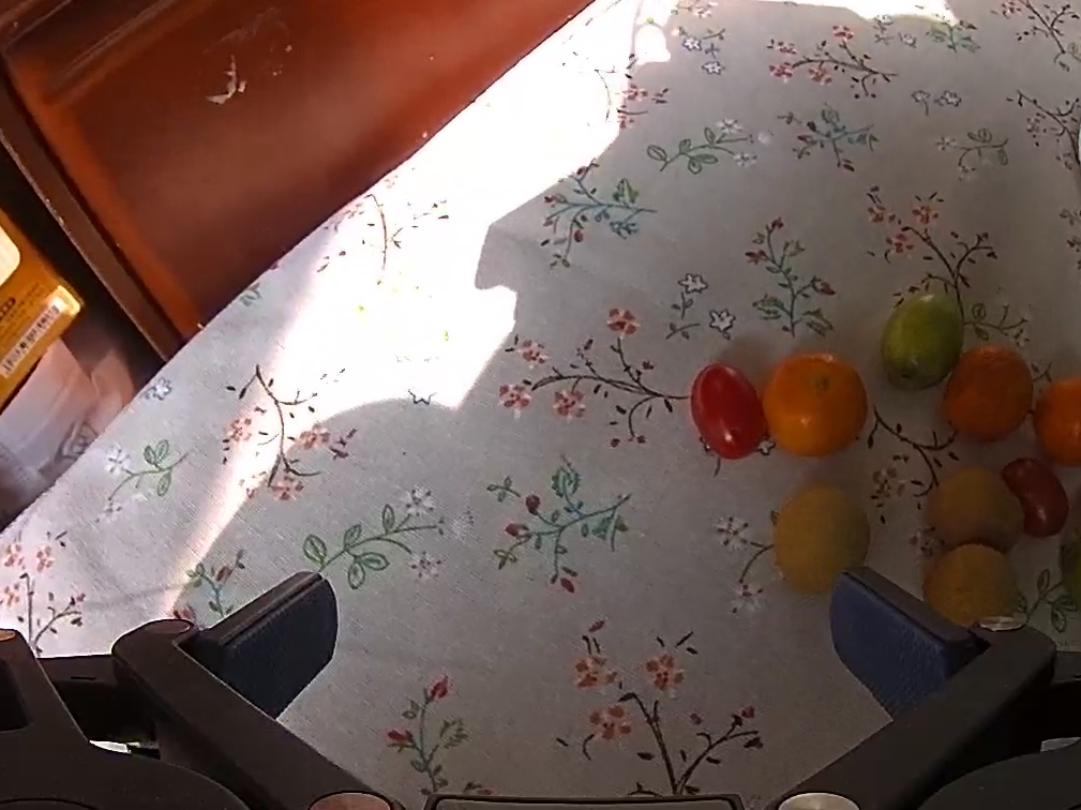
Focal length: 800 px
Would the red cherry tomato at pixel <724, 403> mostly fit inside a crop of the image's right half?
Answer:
yes
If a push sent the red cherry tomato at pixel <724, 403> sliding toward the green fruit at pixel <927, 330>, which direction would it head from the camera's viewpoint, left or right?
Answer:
right
